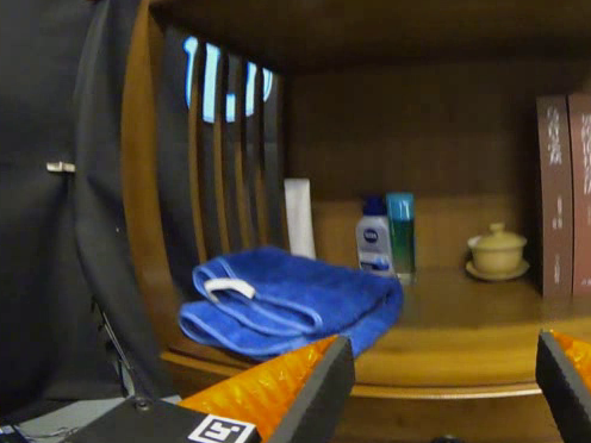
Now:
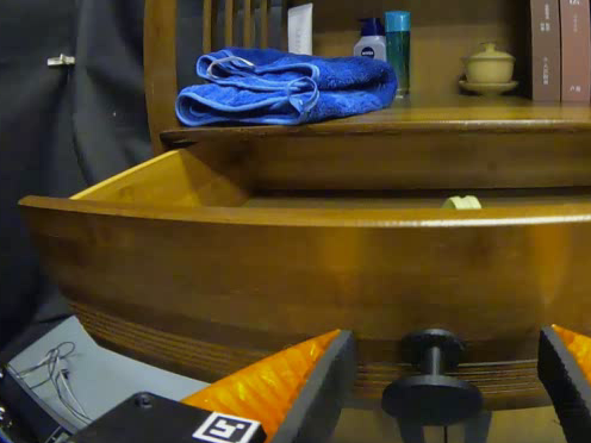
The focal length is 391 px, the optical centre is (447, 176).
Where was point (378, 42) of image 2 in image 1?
[381, 224]
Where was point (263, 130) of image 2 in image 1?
hidden
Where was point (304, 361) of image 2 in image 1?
on the gripper
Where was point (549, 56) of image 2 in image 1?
[561, 254]
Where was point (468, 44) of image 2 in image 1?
[475, 221]
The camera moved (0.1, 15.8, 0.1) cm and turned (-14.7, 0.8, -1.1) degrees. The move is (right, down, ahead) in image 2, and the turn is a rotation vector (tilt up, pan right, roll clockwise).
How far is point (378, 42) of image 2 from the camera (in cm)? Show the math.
Same point in image 1: (381, 224)
Lens distortion: too large to triangulate
Estimated depth ≈ 54.4 cm
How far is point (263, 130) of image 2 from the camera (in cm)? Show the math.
Same point in image 1: hidden, so can't triangulate
Estimated depth ≈ 29.1 cm
